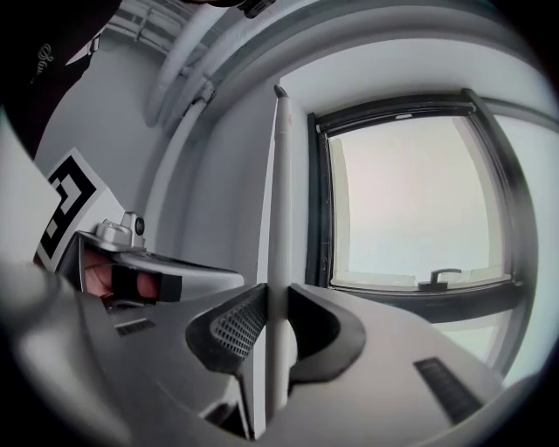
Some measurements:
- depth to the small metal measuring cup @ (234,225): not in view
- pixel of the long pole: (279,209)
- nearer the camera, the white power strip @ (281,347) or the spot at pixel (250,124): no white power strip visible
- distance from camera to the spot at pixel (284,279): 4.0 inches
